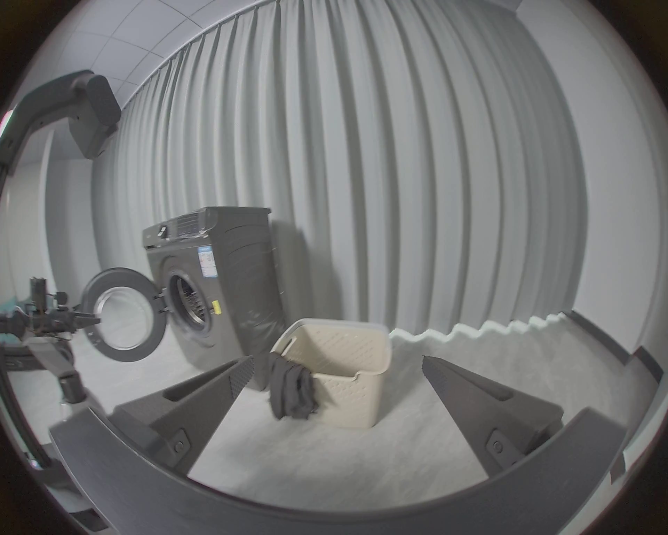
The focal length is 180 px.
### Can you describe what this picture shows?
A fisheye view past two dark gripper jaws shows a beige laundry basket with a dark cloth draped over its edge, next to a grey front-loading washing machine with its door open, in front of a long pale curtain.

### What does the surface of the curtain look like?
It falls in tall vertical folds from top to bottom.

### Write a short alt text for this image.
Robot gripper facing a laundry basket and open washer

### Of point (366, 114) and point (335, 426), which has the smaller depth?
point (335, 426)

